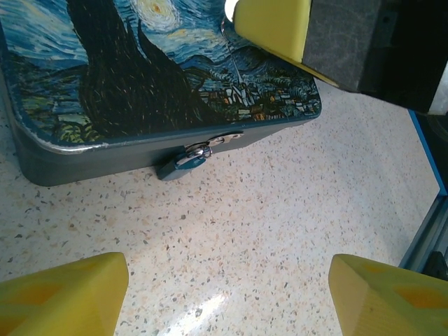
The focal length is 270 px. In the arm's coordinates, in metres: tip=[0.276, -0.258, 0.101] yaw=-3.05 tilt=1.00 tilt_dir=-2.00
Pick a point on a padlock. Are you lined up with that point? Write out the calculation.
Padlock: pixel (183, 162)
Spot straight below the gripper: (134, 266)
Error right in the picture ≈ 0.010 m
Error up in the picture ≈ 0.057 m
Picture right, in the arm's axes = (cos(yaw), sin(yaw)) = (cos(-3.05), sin(-3.05)) = (-0.996, -0.091)
Picture up, in the arm's axes = (-sin(yaw), cos(yaw)) = (0.091, -0.996)
Move = error right * picture right + error up * picture up = 0.010 * (-0.996, -0.091) + 0.057 * (0.091, -0.996) = (-0.005, -0.058) m
New position = tip + move = (0.276, -0.258) + (-0.005, -0.058) = (0.271, -0.316) m
Distance to move = sqrt((-0.005)^2 + (-0.058)^2) = 0.058 m
Lined up (within 0.02 m)? 0.058 >= 0.02, so no
